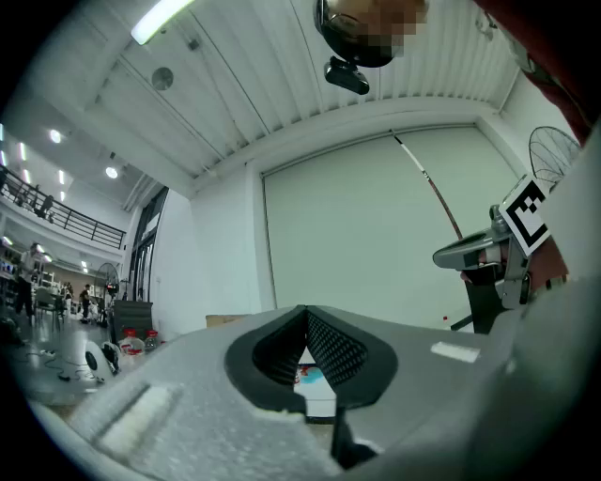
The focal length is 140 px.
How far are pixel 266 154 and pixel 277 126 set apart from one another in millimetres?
380

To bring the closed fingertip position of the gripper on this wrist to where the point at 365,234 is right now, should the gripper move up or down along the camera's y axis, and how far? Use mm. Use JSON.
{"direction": "up", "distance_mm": 93}

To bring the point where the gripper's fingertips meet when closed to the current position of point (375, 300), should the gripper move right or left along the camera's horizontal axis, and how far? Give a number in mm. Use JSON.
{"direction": "right", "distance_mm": 550}

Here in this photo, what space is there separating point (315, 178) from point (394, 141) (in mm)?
1055

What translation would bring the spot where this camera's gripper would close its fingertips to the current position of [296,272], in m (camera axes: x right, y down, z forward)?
(-0.051, 0.240, 1.100)

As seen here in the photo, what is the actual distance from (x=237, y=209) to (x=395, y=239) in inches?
60.14

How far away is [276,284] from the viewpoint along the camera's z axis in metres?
1.238

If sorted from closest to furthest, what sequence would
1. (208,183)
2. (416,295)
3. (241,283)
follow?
1. (416,295)
2. (241,283)
3. (208,183)

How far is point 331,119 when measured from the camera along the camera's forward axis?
4.179 feet

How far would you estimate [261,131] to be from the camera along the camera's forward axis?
1.453 meters

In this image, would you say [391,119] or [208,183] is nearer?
[391,119]

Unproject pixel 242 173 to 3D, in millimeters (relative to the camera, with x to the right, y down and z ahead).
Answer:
(-720, -813, 1584)

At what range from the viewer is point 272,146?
4.825ft

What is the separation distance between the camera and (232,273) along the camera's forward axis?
1.190 meters

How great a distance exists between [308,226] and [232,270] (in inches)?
31.69

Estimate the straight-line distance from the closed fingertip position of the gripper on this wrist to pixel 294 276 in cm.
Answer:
113.1

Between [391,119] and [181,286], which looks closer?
[391,119]

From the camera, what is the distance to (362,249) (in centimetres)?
109.2

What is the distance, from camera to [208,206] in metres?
1.627

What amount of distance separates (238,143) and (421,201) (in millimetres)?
2133

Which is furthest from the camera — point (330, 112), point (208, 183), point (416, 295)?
point (208, 183)

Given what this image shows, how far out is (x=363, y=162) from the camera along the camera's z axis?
4.316 feet

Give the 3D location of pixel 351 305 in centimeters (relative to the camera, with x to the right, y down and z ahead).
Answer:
(38.7, 51.2, 99.4)

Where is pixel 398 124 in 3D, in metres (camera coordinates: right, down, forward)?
(1.169, -1.380, 1.220)

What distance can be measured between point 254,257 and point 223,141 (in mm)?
1516

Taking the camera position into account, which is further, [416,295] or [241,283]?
[241,283]

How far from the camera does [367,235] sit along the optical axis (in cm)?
110.8
